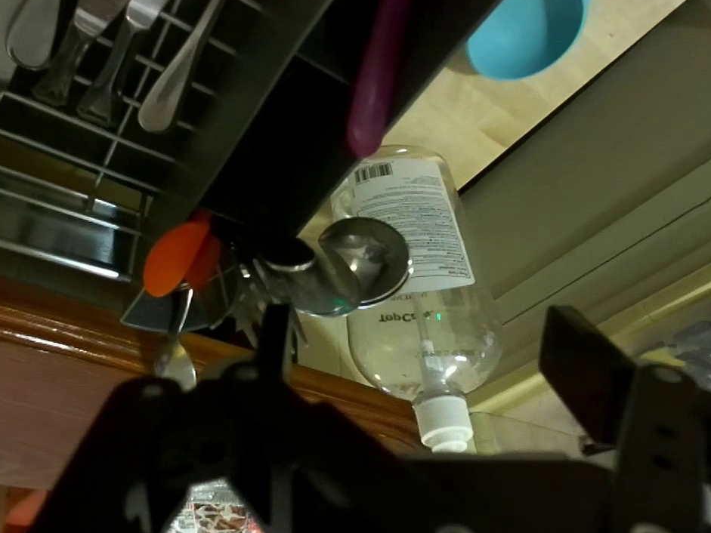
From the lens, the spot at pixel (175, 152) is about 36.5 centimetres away.
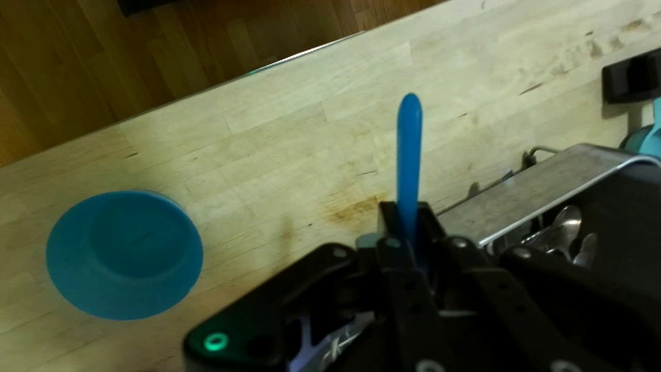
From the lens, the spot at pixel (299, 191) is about 39.2 centimetres away.
